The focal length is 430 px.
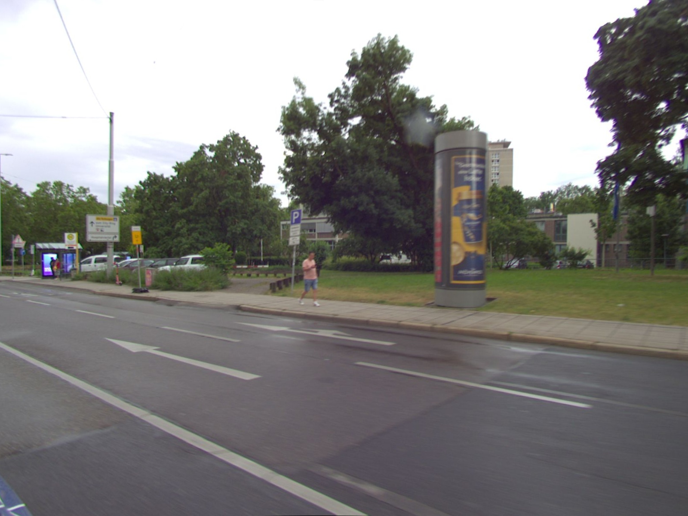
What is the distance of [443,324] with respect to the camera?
952cm

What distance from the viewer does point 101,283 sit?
2671cm

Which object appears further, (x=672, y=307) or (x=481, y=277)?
(x=481, y=277)

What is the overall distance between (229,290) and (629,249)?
5454cm

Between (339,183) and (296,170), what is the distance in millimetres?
2823

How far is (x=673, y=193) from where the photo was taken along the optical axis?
774 inches

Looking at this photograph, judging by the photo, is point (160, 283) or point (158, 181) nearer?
point (160, 283)

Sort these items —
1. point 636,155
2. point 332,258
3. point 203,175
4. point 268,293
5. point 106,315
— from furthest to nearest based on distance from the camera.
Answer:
point 203,175
point 332,258
point 636,155
point 268,293
point 106,315

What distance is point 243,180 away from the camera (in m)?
57.3

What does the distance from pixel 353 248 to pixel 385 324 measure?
2811cm

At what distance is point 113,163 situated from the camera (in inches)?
1053

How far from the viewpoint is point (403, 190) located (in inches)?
1048

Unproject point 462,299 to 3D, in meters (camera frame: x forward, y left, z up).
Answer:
(11.96, -3.24, -1.12)

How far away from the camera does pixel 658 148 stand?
19.3 metres

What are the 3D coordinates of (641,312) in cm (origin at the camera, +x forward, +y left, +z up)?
(979, -651, -117)

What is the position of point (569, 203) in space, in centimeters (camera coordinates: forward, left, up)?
(8199, -4182, 982)

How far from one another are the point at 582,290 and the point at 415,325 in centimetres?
627

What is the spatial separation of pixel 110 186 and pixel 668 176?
97.8 ft

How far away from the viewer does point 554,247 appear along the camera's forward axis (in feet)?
122

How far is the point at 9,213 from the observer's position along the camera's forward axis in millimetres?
62101

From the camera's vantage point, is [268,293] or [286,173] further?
[286,173]

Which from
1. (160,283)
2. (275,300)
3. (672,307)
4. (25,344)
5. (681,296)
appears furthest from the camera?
(160,283)

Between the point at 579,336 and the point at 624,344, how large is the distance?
27.2 inches
